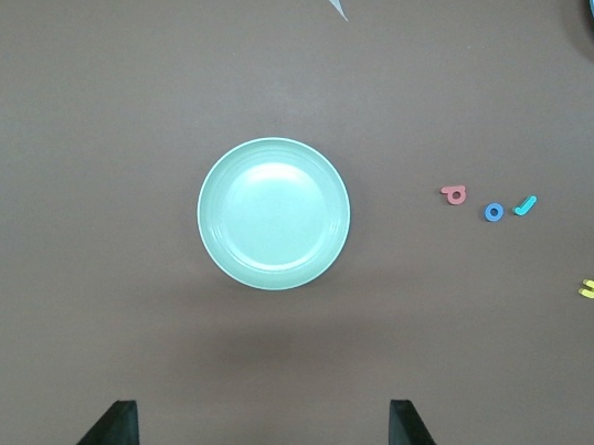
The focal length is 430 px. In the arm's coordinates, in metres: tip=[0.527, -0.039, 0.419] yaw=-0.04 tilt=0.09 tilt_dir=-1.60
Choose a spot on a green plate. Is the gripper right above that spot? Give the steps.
Green plate: pixel (274, 202)
Spot straight below the gripper: (283, 238)
Offset right in the image ≈ -0.011 m
Offset up in the image ≈ 0.048 m
Image right, in the arm's axes = (cos(yaw), sin(yaw)) = (cos(-0.04), sin(-0.04)) = (0.999, -0.040)
Image up, in the arm's axes = (-sin(yaw), cos(yaw)) = (0.040, 0.999)
Move = offset right × image right + offset up × image up = -0.011 × (0.999, -0.040) + 0.048 × (0.040, 0.999) = (-0.009, 0.048) m
Target = tip + move = (0.527, -0.039) + (-0.009, 0.048) = (0.518, 0.009) m
Length of the move = √((-0.009)² + 0.048²) = 0.049 m
Lined up (within 0.02 m)? 0.049 ≥ 0.02, so no
